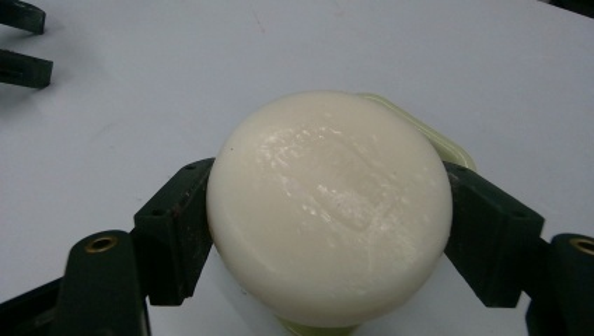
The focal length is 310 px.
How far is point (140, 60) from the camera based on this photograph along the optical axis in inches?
10.09

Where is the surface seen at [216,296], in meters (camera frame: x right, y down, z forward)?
(-0.041, 0.066, 0.155)

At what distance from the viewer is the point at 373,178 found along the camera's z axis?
0.249 ft

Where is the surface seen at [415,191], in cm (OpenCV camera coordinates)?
(2.9, 0.6, 7.5)

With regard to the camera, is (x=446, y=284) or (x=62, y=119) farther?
(x=62, y=119)

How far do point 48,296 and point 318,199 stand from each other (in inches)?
2.33

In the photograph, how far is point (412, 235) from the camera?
70 mm

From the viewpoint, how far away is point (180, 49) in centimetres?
26.1

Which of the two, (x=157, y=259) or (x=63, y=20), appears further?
(x=63, y=20)

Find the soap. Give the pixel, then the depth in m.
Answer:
(329, 206), 0.073 m

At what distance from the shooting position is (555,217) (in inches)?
6.58

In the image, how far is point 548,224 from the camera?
166 mm

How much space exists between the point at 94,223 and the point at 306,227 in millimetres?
165

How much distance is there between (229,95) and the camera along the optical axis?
22.9 centimetres

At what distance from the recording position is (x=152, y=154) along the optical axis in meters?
0.204

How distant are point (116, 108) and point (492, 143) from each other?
0.265 m

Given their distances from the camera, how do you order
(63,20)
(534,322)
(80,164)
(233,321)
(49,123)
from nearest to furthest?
(534,322), (233,321), (80,164), (49,123), (63,20)

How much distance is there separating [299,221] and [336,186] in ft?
0.041
